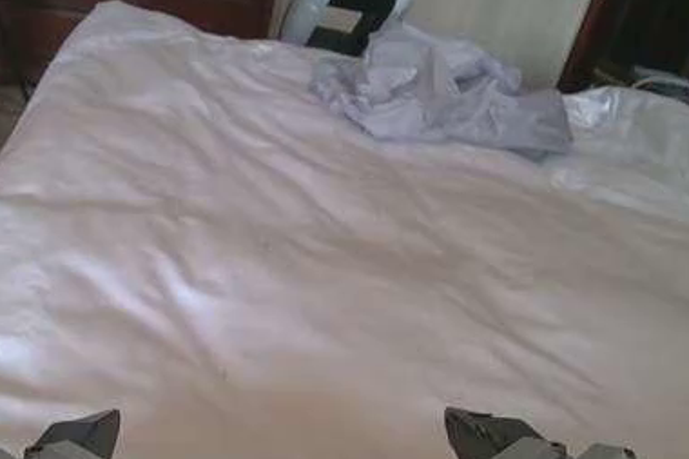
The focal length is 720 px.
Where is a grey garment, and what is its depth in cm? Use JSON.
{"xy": [417, 87], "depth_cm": 108.9}
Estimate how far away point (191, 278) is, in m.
0.601
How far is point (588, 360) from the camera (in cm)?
64.1
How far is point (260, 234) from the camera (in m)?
0.701
